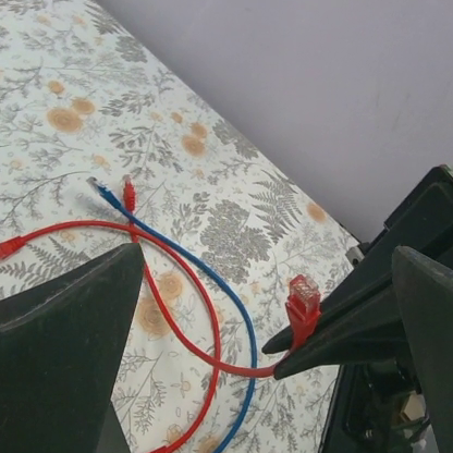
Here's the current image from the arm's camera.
Report fingertip-to-red plug at (304, 294) range. Tell me briefly. Answer: The fingertips are 43mm from the red plug at (304, 294).
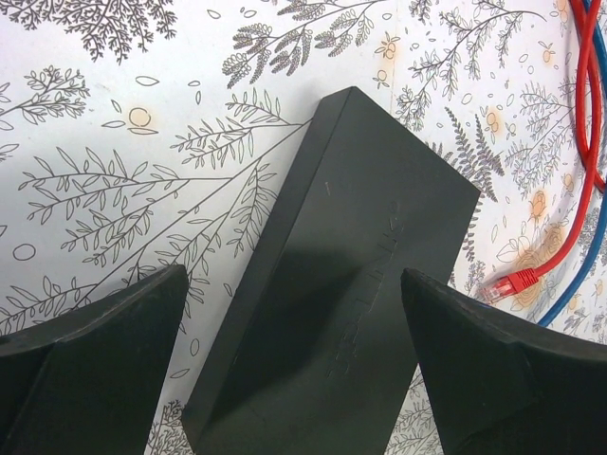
Report fingertip-to-black notebook range. Tell me briefly. Answer: The fingertips are 43mm from the black notebook.
